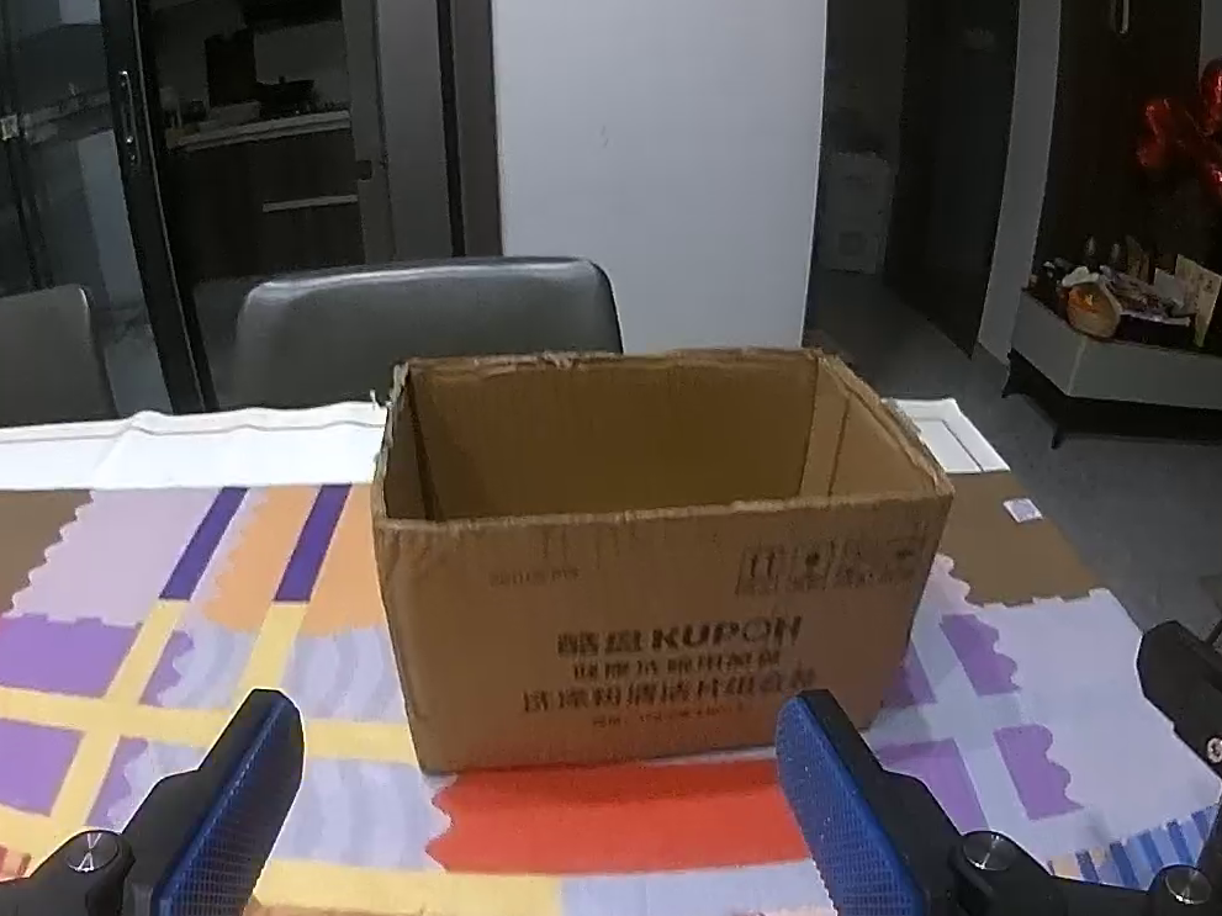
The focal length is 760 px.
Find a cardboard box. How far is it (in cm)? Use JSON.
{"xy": [619, 555], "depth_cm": 27.9}
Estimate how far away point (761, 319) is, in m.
1.44
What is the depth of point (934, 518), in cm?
28.0
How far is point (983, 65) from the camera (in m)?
2.15
